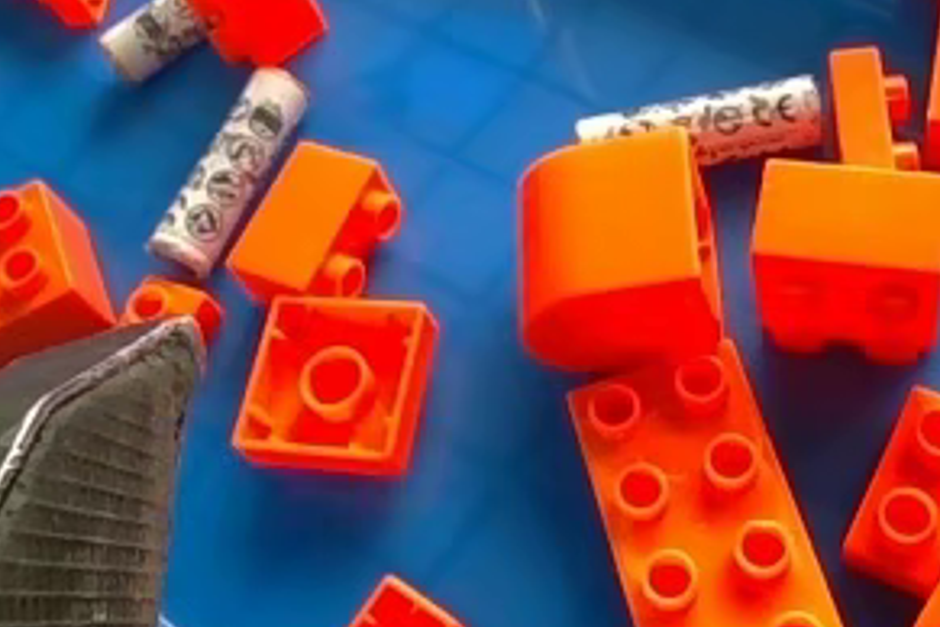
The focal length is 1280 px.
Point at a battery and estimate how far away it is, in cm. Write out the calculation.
Position in the image: (208, 211)
Edges: (174, 264), (293, 75)
Size in pixels = sqrt((293 - 174)^2 + (264 - 75)^2) = 223 px
Physical size ≈ 4.6 cm
Distance = focal length * physical size / size in pixels = 1280 * 4.6 / 223 = 26.4 cm
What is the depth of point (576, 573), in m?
0.205
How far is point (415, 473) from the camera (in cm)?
22.0
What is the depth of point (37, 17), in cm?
30.1
